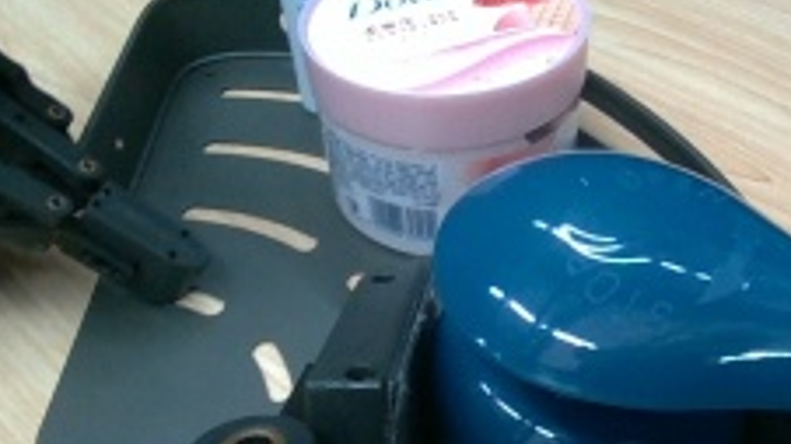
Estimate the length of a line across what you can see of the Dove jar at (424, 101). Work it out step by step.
Actual size ≈ 8.6 cm
Edge pixels: (322, 123), (586, 67)
Size in the image = sqrt((586 - 322)^2 + (123 - 67)^2) = 270 px
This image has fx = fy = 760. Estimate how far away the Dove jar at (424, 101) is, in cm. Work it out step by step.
Distance = focal length * actual size / size in the image = 760 * 8.6 / 270 = 24.2 cm
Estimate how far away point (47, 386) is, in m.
0.24
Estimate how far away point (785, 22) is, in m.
0.39
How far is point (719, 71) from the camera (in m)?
0.36
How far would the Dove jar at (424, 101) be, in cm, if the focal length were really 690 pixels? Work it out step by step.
Distance = focal length * actual size / size in the image = 690 * 8.6 / 270 = 22.0 cm
